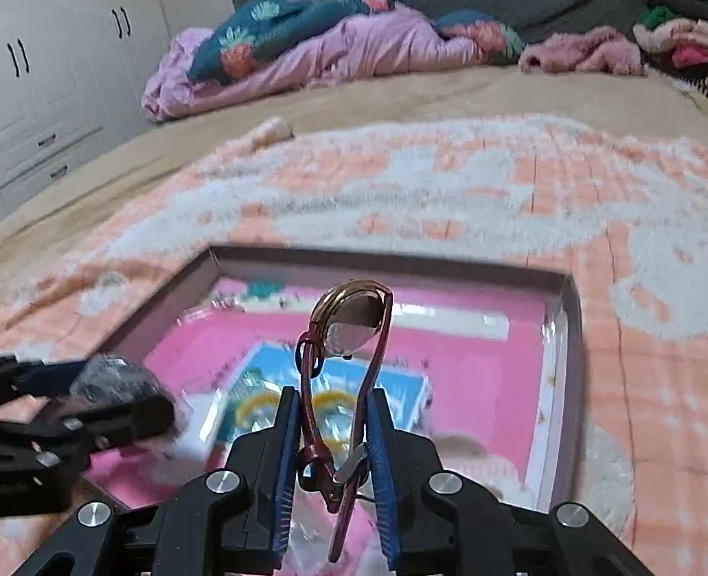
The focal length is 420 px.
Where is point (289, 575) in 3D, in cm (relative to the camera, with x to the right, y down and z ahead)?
(-2.8, 13.1, 15.9)

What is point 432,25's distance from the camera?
4.218ft

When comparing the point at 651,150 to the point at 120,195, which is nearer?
the point at 651,150

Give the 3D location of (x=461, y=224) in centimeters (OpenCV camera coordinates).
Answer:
(10.3, -6.1, 39.3)

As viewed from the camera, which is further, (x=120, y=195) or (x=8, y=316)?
(x=120, y=195)

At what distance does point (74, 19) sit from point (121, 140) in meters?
0.890

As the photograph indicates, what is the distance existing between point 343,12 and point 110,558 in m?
1.729

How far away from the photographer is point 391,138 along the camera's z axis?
660mm

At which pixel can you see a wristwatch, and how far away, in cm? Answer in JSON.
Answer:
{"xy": [347, 319], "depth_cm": 14.1}

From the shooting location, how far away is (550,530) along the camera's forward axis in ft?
0.211

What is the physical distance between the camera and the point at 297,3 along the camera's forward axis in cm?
137.3

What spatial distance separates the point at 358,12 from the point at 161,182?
119.9 centimetres

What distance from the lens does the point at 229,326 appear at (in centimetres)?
32.0

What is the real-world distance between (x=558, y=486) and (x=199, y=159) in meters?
0.889

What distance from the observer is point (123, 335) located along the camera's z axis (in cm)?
28.8

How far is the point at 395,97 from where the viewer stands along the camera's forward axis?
988 millimetres

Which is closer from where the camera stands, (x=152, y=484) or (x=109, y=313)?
(x=152, y=484)

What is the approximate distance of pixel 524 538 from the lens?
6.6 centimetres
